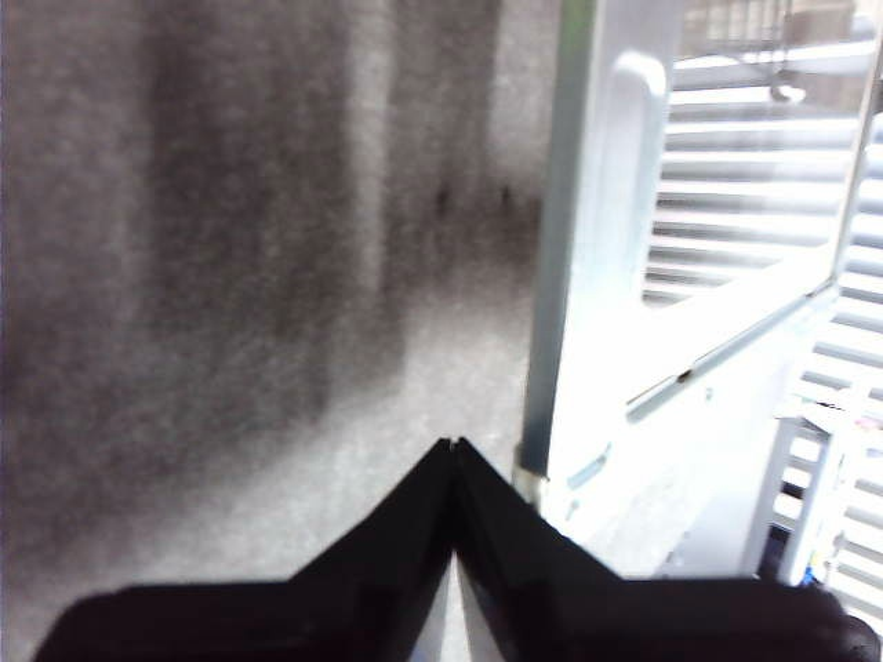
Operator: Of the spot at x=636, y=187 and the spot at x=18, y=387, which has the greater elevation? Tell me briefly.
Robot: The spot at x=636, y=187 is higher.
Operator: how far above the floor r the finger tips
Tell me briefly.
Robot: I'd estimate 3.7 cm.
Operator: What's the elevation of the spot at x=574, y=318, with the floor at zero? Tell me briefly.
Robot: It's 5.5 cm up.
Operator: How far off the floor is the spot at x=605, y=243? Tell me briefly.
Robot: Its height is 5.6 cm.
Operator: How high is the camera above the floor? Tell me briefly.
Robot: The camera is at 10.0 cm.
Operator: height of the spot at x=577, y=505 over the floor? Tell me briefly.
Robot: It's 5.6 cm up.
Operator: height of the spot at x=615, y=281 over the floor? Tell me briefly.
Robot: Its height is 5.6 cm.
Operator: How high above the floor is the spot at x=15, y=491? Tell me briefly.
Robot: It's 0.0 cm up.
